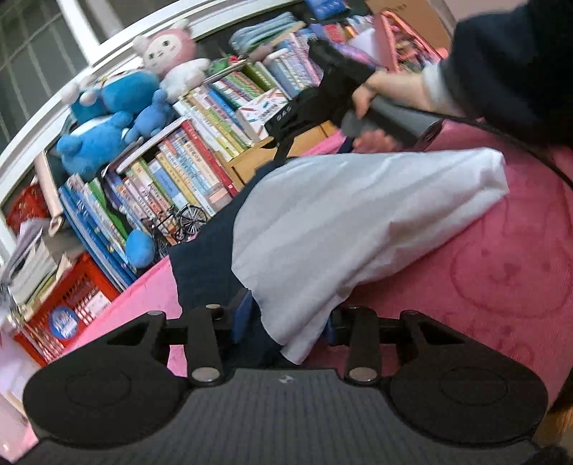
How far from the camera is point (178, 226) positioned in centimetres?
56.0

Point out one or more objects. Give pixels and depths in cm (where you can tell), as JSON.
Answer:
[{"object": "red crate", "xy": [82, 286], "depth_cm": 44.7}, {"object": "small model bicycle", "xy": [183, 222], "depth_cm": 56.5}, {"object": "round blue sticker", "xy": [63, 322], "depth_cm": 43.3}, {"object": "books", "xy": [201, 157], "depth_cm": 56.5}, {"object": "garment", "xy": [351, 222]}]

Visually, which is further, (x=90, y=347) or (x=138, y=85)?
(x=138, y=85)

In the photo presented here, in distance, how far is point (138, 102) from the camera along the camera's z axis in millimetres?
495

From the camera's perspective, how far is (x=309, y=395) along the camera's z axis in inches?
2.07

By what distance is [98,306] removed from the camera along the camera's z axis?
1.524ft

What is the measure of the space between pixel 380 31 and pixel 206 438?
28.81 inches

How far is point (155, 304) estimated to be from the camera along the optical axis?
1.132ft

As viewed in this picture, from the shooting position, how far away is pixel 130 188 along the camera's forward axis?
0.510m

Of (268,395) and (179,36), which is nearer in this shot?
(268,395)

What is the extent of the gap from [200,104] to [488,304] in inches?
26.00

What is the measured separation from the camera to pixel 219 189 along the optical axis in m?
0.559

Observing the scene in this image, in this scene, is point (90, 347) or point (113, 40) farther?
point (113, 40)

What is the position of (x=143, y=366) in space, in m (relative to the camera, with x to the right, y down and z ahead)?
(-0.037, 0.035, 0.057)

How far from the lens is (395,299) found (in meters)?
0.133

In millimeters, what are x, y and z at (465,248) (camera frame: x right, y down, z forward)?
(103, 9, 129)

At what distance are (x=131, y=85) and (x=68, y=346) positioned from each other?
0.625 metres

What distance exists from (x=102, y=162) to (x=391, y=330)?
617mm
